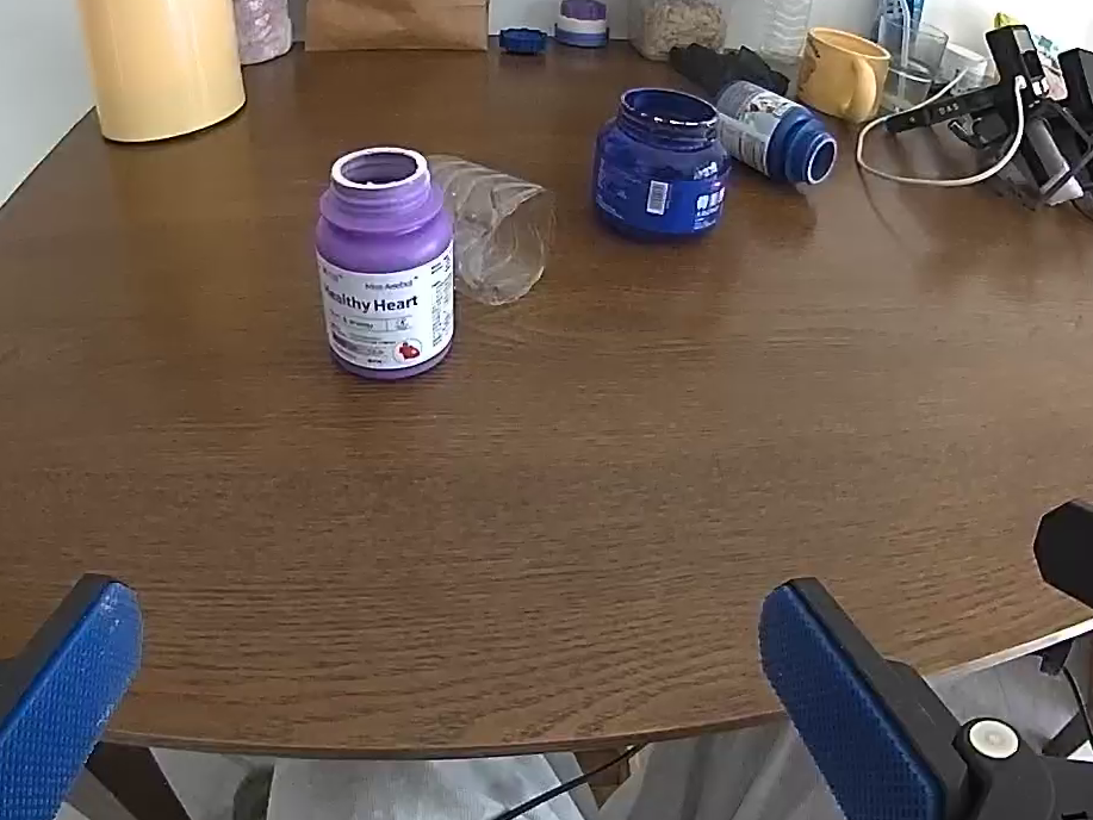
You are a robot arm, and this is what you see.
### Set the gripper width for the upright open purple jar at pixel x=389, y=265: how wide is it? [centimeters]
5.9 cm

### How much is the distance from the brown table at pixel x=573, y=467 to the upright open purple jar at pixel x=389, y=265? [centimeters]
11.7 cm

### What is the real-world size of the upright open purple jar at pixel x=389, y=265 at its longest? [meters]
0.108 m

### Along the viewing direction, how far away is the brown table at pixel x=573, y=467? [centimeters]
31.3 cm

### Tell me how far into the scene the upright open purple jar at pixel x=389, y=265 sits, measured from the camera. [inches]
12.2 in

